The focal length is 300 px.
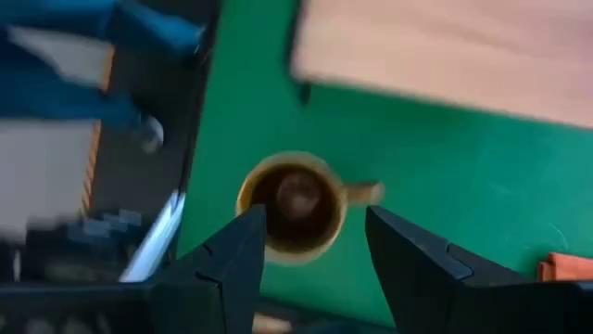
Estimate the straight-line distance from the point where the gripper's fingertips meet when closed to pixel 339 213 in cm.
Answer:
17.8

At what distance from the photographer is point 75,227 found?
44.3 centimetres

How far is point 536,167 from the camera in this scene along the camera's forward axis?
1.209 ft

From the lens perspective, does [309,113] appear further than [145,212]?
No

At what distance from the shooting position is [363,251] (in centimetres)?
38.9

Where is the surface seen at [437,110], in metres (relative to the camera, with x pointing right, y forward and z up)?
(0.179, 0.380, 0.071)

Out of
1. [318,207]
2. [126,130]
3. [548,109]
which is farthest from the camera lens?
[126,130]

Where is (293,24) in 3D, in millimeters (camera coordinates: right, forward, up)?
(-3, 392, 185)

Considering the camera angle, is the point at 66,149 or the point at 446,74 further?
the point at 66,149

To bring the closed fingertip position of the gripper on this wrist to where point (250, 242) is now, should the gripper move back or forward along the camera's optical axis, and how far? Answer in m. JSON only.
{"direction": "back", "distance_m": 0.031}

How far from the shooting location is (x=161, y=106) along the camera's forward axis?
1310 mm

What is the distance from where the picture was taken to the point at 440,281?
0.07 m

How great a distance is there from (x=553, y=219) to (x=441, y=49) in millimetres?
286

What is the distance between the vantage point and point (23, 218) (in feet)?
4.08

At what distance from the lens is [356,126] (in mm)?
388

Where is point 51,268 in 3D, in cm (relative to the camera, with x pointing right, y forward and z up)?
(-33.0, 40.6, -13.7)

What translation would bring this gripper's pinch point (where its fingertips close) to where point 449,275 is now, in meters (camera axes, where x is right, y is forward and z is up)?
(0.021, -0.048, -0.004)

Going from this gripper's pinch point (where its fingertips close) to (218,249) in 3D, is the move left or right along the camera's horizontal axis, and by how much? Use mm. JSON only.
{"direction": "left", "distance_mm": 29}

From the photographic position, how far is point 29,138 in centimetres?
120.9

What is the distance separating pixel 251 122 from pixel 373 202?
0.621ft

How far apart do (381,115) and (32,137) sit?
4.707ft

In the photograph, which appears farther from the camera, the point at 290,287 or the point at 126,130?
the point at 126,130

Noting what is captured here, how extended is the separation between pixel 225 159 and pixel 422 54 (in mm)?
267

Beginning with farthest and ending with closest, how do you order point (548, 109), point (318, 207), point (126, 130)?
point (126, 130) → point (318, 207) → point (548, 109)

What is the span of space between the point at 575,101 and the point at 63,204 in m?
1.62

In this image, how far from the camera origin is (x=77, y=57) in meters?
1.22

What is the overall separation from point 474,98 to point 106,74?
146.5cm
